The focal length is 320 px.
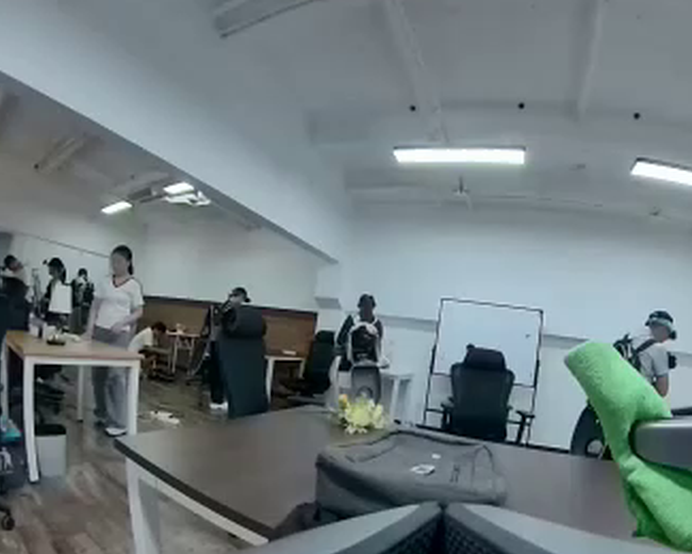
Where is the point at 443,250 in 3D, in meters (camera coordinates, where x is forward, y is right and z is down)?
(3.963, 1.205, -0.363)

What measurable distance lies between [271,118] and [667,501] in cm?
363.3

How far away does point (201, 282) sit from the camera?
18.524ft

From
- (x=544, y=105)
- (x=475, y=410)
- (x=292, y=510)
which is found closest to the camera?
(x=292, y=510)

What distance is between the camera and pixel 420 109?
2.979m

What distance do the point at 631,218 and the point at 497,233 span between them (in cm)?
172.7

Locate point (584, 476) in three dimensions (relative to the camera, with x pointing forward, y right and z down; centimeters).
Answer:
(56.7, 59.7, 50.2)

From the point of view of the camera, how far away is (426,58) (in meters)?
2.510

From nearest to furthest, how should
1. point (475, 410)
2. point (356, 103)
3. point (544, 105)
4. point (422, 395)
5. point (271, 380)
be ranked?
1. point (475, 410)
2. point (544, 105)
3. point (356, 103)
4. point (422, 395)
5. point (271, 380)

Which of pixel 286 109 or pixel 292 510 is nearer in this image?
pixel 292 510

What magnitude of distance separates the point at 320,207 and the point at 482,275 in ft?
6.921

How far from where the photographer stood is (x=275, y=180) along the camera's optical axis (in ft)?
11.051

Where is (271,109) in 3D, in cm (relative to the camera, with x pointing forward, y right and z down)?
(316.5, -75.9, -161.4)

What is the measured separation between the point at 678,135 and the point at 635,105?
55.7 centimetres

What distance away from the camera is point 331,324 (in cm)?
440.8

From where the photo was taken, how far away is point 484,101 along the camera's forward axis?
8.949 feet

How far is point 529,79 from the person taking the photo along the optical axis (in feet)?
7.654

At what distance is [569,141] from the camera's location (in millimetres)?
2614

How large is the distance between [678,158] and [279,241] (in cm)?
514.0

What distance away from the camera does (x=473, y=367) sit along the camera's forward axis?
2291 millimetres

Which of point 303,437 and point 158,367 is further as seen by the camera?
point 158,367

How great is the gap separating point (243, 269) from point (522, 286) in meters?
4.128

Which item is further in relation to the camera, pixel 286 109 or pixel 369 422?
pixel 286 109
